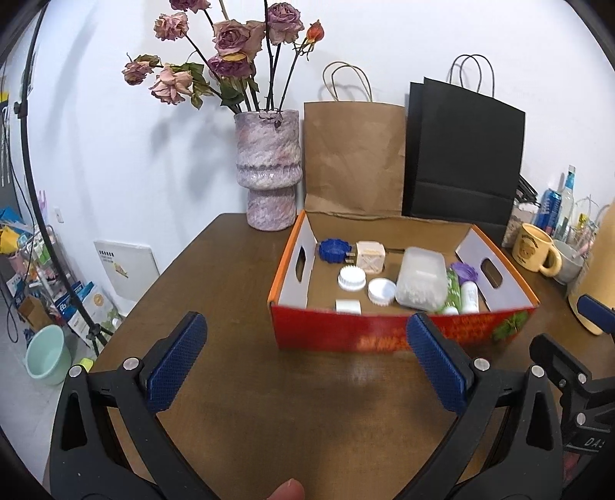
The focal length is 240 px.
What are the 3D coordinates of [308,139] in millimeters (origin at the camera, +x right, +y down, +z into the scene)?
(4, -210, 443)

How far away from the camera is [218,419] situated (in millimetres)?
162

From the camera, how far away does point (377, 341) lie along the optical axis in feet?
0.71

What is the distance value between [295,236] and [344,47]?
1.344 feet

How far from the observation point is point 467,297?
0.26 m

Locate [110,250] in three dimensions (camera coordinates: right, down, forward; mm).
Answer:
(-827, 28, 746)

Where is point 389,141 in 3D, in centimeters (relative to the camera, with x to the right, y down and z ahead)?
(16.0, -19.6, 40.1)

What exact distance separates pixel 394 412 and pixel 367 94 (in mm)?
530

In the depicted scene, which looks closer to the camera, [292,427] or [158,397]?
[158,397]

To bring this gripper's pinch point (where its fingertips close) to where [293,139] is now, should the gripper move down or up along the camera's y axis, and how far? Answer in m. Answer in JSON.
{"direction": "up", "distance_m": 0.224}

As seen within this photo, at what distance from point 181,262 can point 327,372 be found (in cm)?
31.0

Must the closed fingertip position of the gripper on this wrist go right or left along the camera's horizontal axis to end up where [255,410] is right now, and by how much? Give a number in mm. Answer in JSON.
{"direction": "left", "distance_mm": 47}

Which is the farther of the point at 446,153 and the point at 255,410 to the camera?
the point at 446,153

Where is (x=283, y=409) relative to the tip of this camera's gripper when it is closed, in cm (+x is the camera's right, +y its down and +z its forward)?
(-2.0, 11.7, 4.7)

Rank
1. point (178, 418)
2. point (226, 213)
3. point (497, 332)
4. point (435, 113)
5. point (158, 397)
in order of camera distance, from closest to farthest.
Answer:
1. point (158, 397)
2. point (178, 418)
3. point (497, 332)
4. point (435, 113)
5. point (226, 213)

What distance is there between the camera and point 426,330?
87 millimetres

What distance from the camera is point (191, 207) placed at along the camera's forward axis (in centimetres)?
60.1

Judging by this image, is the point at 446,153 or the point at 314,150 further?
the point at 314,150

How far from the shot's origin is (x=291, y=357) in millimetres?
232

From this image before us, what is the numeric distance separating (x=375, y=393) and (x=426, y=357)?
5.80 inches

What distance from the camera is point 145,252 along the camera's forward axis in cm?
71.0

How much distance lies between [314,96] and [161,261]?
0.71 meters

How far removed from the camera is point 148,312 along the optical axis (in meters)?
0.27

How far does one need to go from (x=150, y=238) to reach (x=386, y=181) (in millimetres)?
743

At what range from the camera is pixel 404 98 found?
1.307 ft

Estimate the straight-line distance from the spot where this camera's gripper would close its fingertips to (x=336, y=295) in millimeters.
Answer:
192

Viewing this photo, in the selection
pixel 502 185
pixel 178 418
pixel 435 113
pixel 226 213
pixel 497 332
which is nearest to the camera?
pixel 178 418
